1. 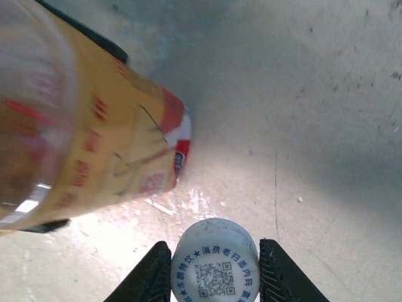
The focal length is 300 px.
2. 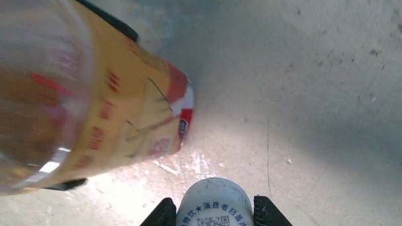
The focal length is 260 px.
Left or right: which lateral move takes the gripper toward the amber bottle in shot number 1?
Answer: Left.
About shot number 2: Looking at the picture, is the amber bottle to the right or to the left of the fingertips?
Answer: Left.
